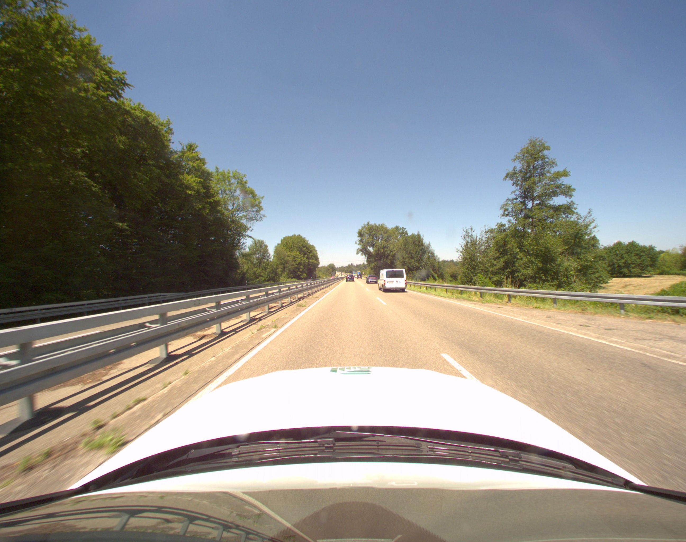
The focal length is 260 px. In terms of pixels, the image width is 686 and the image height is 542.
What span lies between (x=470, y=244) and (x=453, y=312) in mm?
17487

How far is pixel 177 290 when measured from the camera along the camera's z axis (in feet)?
77.2

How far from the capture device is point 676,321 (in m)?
7.43

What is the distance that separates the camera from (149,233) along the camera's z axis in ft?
61.3

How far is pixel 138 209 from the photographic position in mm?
17170

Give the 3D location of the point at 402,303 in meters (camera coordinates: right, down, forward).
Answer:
(2.90, 1.78, 13.69)

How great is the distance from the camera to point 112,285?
18.0 metres

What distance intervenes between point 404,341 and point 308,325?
317 centimetres

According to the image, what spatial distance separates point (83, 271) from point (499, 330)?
19.8 m

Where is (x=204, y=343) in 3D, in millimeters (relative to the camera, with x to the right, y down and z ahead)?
(-3432, 1754, 6165)

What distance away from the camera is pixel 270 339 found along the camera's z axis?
247 inches

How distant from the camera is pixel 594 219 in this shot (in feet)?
58.8

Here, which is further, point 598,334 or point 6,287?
point 6,287

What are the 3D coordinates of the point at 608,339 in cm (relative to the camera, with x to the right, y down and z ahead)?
(594, 157, 586)

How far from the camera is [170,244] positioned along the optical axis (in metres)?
20.9

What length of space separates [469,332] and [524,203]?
31304 millimetres

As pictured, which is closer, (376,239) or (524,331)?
(524,331)

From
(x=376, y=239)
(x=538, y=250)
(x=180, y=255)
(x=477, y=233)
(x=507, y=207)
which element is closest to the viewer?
(x=538, y=250)

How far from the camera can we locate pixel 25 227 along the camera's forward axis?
42.0 ft

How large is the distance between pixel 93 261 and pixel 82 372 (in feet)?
51.9

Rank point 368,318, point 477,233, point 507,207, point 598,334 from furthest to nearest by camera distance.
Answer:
point 507,207 → point 477,233 → point 368,318 → point 598,334

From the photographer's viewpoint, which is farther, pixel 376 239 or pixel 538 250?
pixel 376 239

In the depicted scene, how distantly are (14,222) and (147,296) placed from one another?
8.39m
